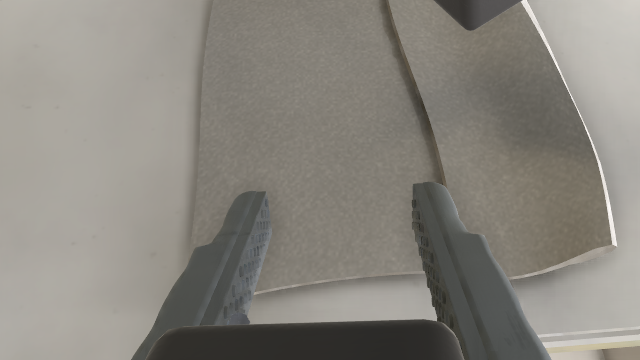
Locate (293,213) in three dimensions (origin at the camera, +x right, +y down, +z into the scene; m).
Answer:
(-0.012, 0.015, 0.211)

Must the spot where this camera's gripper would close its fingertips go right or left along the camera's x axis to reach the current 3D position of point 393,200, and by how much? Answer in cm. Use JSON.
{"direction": "right", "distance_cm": 2.5}

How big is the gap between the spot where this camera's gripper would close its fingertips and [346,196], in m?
0.05

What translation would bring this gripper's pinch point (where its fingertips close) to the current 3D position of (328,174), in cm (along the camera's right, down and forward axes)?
(-0.3, -1.3, 5.1)

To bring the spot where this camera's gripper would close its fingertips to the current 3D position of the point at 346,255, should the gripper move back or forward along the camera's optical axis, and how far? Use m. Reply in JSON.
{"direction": "forward", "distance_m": 0.034}

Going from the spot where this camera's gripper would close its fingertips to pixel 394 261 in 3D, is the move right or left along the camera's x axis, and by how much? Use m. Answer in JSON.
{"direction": "right", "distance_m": 0.024}

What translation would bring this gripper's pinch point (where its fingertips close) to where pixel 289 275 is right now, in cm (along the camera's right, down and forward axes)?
(-2.0, 2.9, 3.1)

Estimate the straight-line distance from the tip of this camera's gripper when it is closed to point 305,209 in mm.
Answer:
45

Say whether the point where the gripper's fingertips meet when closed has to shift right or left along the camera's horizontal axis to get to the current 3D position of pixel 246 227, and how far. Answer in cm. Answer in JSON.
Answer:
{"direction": "left", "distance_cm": 2.9}

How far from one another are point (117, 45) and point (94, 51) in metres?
0.01

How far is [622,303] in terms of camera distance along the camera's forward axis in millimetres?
200

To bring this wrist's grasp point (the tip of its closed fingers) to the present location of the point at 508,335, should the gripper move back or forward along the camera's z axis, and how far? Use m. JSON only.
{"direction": "back", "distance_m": 0.078}

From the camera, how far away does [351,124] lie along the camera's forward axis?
0.23 m

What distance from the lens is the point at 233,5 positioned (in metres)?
0.26

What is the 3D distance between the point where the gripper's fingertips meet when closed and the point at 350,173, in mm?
53

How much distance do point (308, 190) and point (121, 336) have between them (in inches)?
3.82

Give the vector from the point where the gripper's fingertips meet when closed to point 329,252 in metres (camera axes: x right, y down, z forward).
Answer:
(-0.003, 0.021, 0.035)

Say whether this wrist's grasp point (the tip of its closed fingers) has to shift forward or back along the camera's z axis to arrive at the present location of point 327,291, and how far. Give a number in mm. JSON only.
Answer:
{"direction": "forward", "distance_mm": 33}

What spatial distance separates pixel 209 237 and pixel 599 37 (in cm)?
22.9

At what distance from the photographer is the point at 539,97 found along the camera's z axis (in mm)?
207
